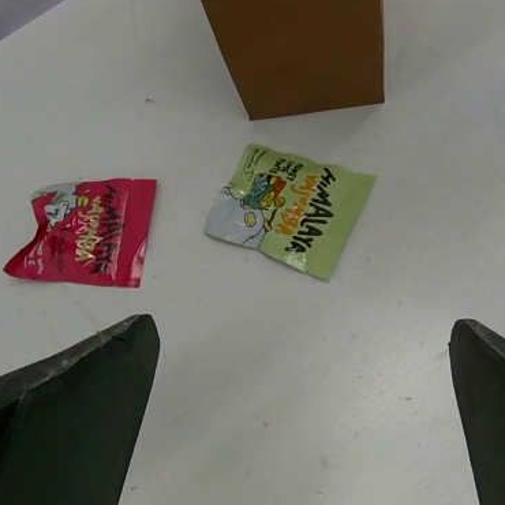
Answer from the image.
**How far is it from the red packet near (x=92, y=236) over to the green packet near (x=290, y=206)?**
15.5 cm

**is the green packet near (x=290, y=206) over 20 cm wide
(yes/no)**
no

**What's the camera's distance to the red packet near (x=92, y=236)?**
41.0 cm

**camera to the green packet near (x=290, y=206) distance pls**
39.4 cm

